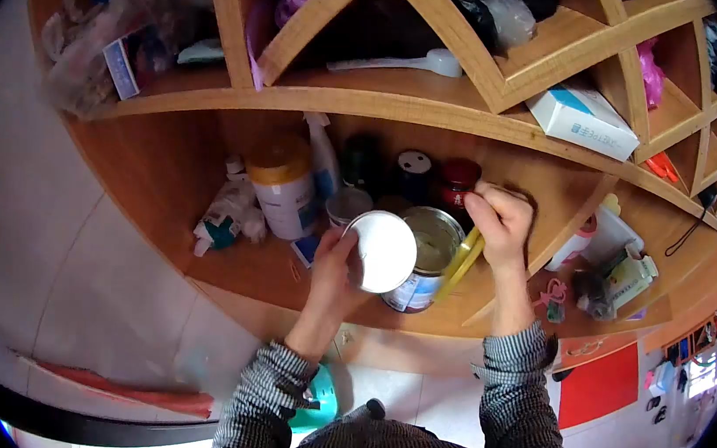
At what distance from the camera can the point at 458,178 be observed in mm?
526

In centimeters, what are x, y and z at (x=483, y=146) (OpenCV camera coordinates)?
(25.9, -15.8, 50.0)

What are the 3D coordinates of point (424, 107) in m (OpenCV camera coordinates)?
(0.043, -0.075, 0.160)

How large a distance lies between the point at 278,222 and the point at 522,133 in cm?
49.1

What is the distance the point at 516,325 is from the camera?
268 mm

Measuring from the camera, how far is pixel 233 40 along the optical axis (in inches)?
5.37

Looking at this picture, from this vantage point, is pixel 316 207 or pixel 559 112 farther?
pixel 316 207

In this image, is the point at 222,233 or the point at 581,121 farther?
the point at 222,233

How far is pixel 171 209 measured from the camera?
0.515 meters

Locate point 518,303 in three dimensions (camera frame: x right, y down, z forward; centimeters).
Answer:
(18.3, 9.4, 26.2)

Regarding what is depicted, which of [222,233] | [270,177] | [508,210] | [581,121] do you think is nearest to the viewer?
[581,121]

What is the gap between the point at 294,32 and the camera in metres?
0.130

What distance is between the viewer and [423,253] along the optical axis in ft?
1.762

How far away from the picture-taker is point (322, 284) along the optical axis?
33.4cm

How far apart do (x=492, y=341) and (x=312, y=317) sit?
0.239 m

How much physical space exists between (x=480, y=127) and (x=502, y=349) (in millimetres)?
277

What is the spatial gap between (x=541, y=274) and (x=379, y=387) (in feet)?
3.223

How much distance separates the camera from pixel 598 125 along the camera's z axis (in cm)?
11.7

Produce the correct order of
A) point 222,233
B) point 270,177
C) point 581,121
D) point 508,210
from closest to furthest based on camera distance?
point 581,121
point 508,210
point 270,177
point 222,233

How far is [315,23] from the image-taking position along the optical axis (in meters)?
0.125

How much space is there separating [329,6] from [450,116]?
10.3 cm

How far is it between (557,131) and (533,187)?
0.198 meters

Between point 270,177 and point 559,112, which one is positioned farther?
point 270,177
